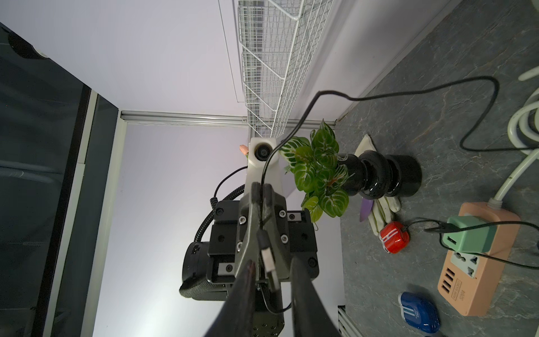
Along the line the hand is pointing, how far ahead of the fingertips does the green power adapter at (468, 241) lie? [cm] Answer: 11.8 cm
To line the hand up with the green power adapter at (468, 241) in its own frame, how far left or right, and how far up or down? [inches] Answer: Right 10.1 in and down 4.2 in
